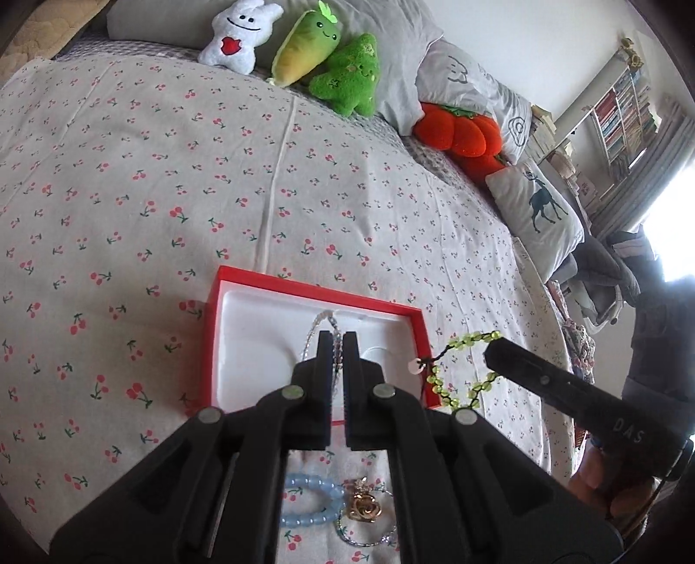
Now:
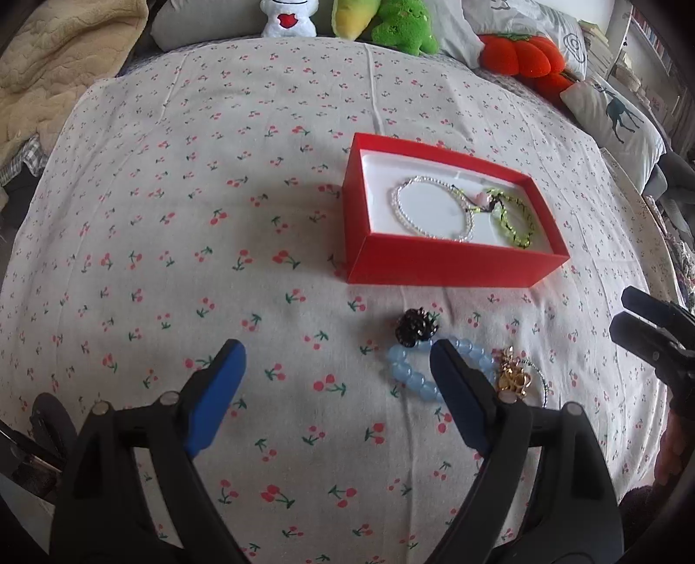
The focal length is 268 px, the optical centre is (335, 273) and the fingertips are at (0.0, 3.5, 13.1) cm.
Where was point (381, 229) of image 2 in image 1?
[226, 399]
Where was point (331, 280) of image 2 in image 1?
[182, 421]
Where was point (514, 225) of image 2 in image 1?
[386, 364]
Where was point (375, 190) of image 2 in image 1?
[231, 342]
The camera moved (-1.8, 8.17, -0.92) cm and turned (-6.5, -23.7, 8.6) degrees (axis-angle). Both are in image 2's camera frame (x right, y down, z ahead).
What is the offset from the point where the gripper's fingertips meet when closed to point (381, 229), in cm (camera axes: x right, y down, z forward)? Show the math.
Match in image 1: (226, 399)
Lens distortion: too large to triangulate
Depth by eye ≈ 15.8 cm
Right of the camera = (x − centre x) × depth / focal length = (381 − 335) × 15.8 / 268 = 2.7 cm
Down from the camera = (y − centre y) × depth / focal length = (229 − 273) × 15.8 / 268 = -2.6 cm
Offset = (right, down, depth) − fingertips = (2.7, -2.6, 15.8) − (0.0, 3.5, 13.1) = (2.7, -6.1, 2.7) cm
Between the fingers? no
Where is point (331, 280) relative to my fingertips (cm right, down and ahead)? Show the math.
Match in image 1: (182, 421)
Lens distortion: too large to triangulate
Depth by eye ≈ 17.4 cm
Right of the camera = (x − centre x) × depth / focal length = (331 − 335) × 17.4 / 268 = -0.3 cm
Down from the camera = (y − centre y) × depth / focal length = (280 − 273) × 17.4 / 268 = 0.5 cm
Offset = (right, down, depth) − fingertips = (-0.3, 0.5, 17.4) − (0.0, 3.5, 13.1) = (-0.3, -3.0, 4.3) cm
Between the fingers? no
